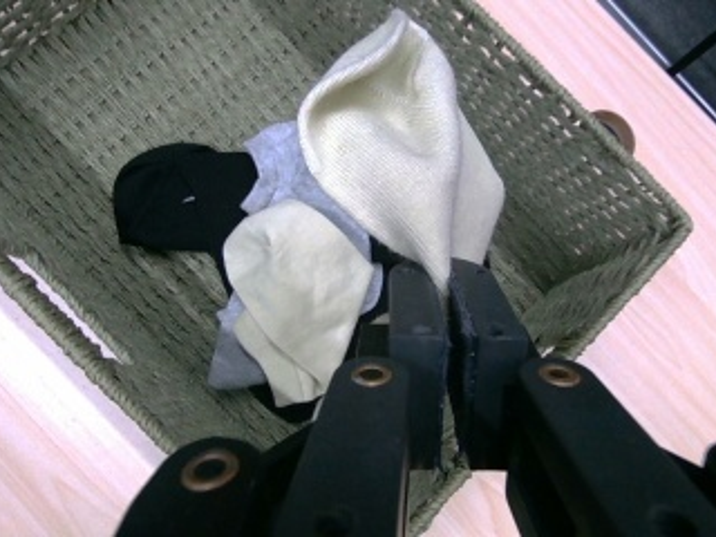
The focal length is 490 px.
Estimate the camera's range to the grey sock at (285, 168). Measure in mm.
323 millimeters or so.
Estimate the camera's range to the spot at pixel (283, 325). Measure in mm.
296 millimeters or so.
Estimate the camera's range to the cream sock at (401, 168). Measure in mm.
116 millimeters or so.
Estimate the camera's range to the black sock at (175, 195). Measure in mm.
330 millimeters or so.
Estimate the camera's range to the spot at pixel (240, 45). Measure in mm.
360 millimeters or so.
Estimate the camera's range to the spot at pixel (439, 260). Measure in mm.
114 millimeters or so.
